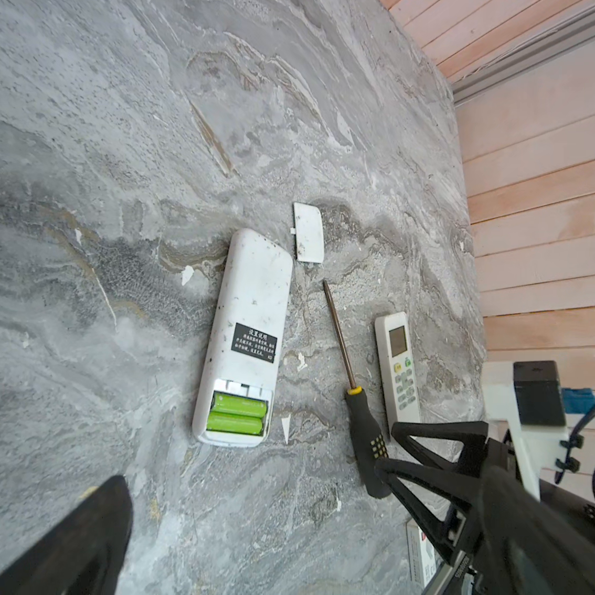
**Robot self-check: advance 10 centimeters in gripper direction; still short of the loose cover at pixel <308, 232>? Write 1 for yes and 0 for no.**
1

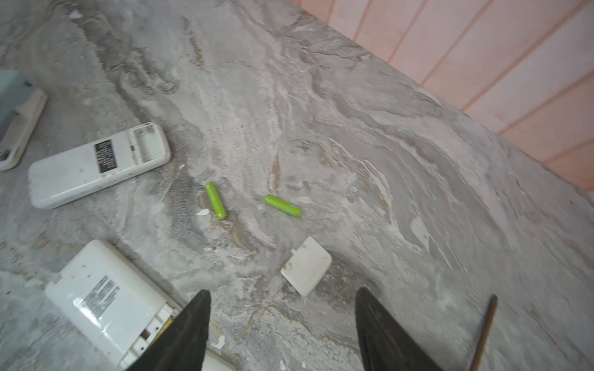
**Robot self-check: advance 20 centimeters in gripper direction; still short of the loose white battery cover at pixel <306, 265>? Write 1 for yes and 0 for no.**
0

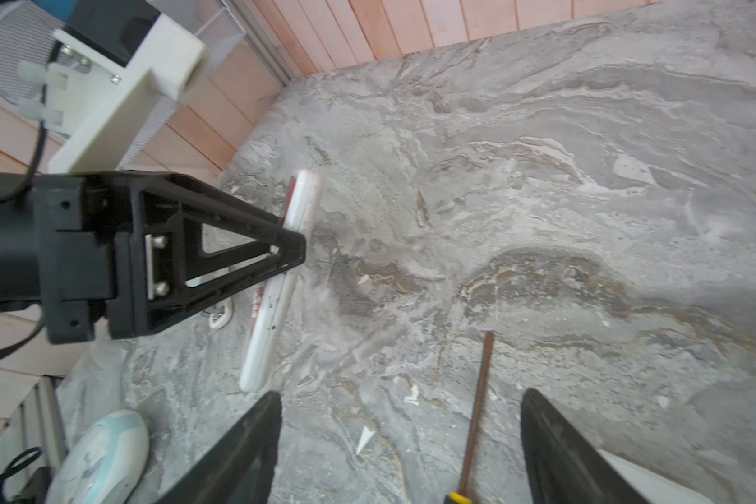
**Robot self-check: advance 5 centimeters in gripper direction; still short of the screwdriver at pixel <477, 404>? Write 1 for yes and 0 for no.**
1

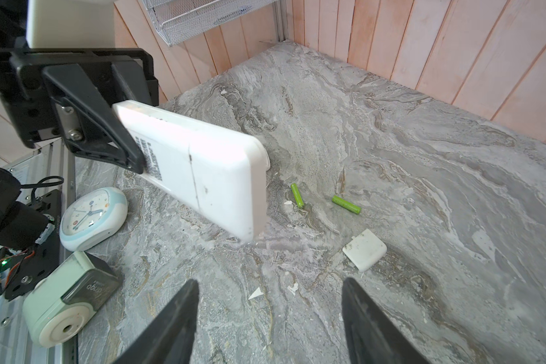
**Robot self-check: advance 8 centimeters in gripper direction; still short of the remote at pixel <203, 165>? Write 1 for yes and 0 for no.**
0

